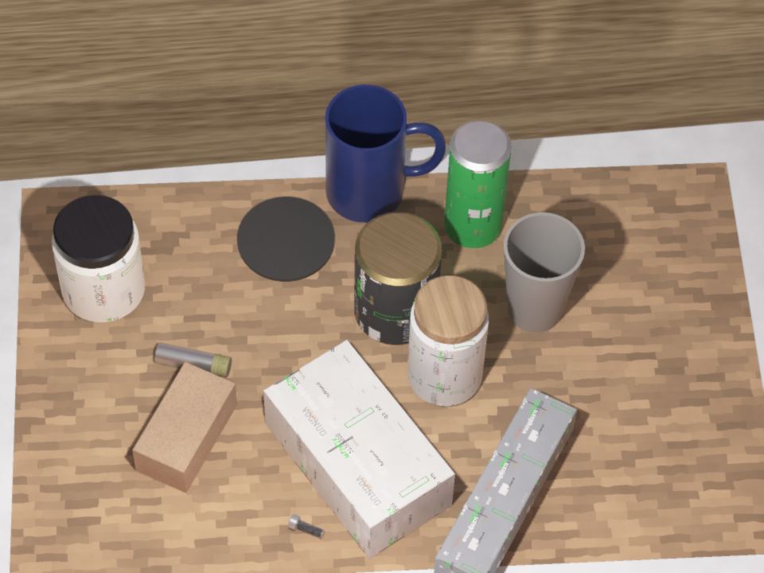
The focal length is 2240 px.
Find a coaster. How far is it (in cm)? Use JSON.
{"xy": [286, 239], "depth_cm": 202.5}
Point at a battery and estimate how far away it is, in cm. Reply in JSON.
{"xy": [193, 358], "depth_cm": 194.4}
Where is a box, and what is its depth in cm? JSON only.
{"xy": [185, 426], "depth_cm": 188.4}
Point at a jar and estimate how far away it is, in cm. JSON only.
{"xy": [447, 341], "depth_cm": 184.5}
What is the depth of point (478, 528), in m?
1.842
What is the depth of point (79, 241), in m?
1.901
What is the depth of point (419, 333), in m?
1.861
